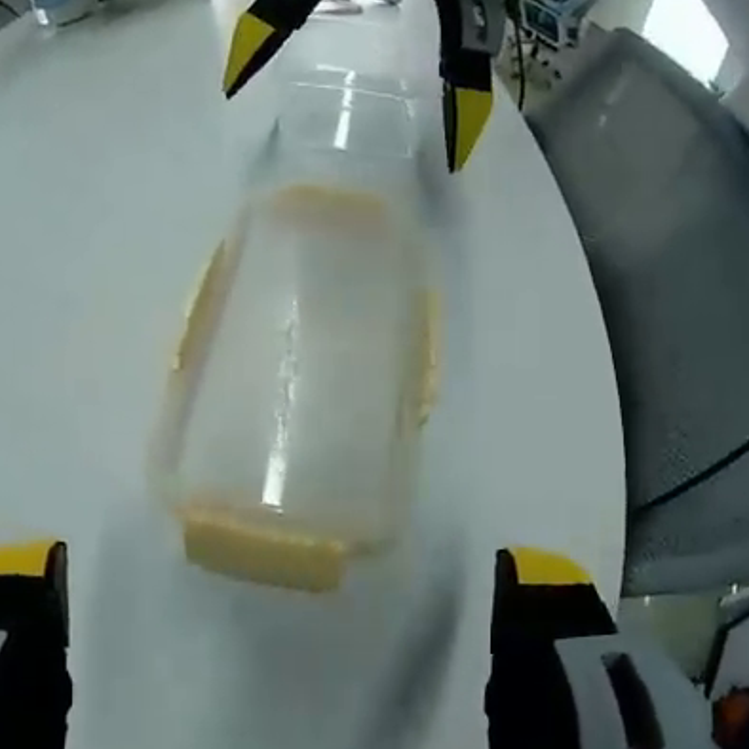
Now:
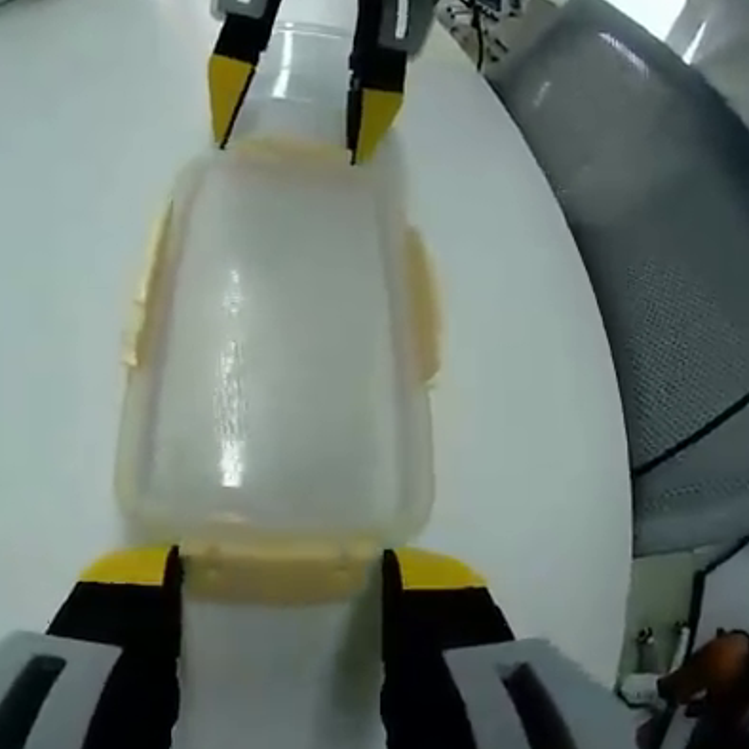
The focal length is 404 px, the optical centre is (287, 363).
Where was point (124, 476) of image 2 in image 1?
[160, 463]
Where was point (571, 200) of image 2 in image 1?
[597, 247]
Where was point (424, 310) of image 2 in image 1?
[432, 346]
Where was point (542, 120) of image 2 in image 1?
[580, 156]
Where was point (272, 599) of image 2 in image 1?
[267, 579]
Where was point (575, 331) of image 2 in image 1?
[581, 372]
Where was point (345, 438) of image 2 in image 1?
[346, 450]
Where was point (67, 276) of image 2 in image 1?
[128, 296]
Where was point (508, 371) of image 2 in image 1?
[506, 405]
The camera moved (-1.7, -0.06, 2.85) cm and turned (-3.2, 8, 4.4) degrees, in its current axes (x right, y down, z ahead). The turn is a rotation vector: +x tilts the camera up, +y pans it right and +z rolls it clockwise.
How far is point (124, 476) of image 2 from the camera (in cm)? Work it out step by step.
Same point in image 1: (160, 463)
Lens distortion: too large to triangulate
Depth by eye ≈ 13.0 cm
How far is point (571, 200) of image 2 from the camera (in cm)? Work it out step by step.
Same point in image 1: (597, 247)
Lens distortion: too large to triangulate
Depth by eye ≈ 26.1 cm
